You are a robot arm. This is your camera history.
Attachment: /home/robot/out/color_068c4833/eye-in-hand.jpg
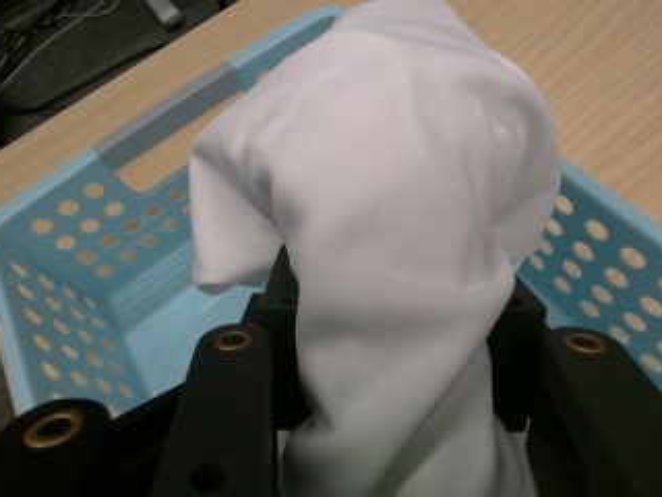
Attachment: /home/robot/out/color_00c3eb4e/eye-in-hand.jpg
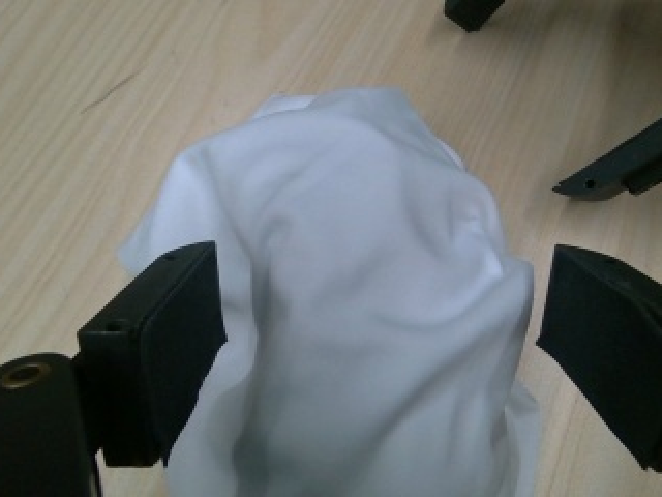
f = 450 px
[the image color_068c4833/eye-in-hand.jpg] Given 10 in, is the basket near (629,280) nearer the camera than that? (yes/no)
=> yes
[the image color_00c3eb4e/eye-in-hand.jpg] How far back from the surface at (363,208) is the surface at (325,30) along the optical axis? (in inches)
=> Around 4.0 in deeper.
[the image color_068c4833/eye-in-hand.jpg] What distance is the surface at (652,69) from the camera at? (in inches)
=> I'd say 10.7 in.
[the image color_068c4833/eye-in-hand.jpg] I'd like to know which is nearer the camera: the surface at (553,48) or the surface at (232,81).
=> The surface at (232,81).
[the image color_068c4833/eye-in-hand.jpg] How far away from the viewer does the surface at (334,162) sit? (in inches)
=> That's 2.8 in.
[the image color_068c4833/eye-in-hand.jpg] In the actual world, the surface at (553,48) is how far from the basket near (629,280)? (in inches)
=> Close to 8.1 in.
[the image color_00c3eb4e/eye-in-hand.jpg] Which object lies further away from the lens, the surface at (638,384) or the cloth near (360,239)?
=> The farther one is the cloth near (360,239).
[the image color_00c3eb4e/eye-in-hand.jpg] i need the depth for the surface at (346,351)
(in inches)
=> It's 3.8 in away.
